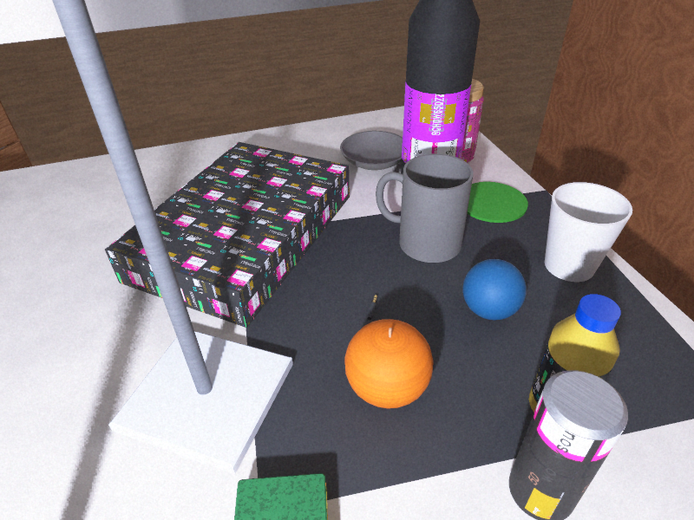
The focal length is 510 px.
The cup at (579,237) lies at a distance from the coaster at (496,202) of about 0.186 m.
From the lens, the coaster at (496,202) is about 0.733 m away.
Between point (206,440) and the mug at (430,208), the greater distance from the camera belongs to the mug at (430,208).
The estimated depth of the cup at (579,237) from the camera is 0.561 m.
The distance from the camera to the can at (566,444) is 0.332 m.
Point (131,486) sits 0.436 m from the camera.
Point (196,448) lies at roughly 0.444 m from the camera.
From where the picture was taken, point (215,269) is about 0.559 m away.
